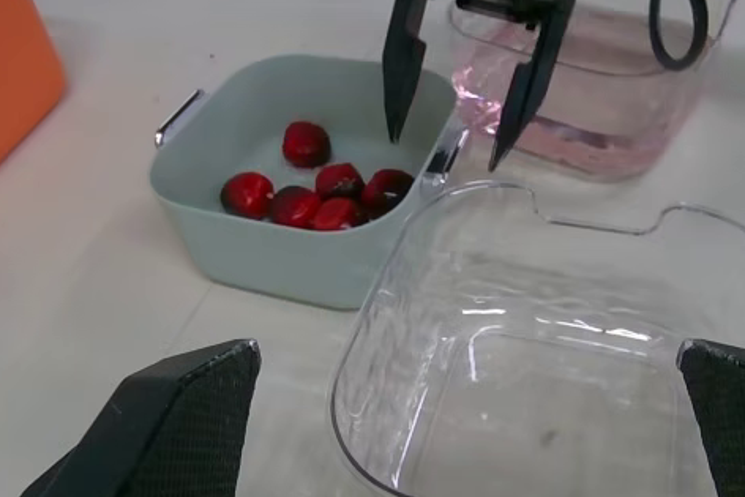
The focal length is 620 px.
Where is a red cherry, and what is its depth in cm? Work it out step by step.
Position in the image: (245, 196)
Edges: (222, 186), (271, 201)
Size in pixels = sqrt((271 - 222)^2 + (201 - 186)^2) = 51 px
True size ≈ 3.0 cm
Depth = focal length * true size / size in pixels = 620 * 3.0 / 51 = 36.5 cm
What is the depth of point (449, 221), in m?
0.278
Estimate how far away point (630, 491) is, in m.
0.255
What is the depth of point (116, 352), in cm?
31.9
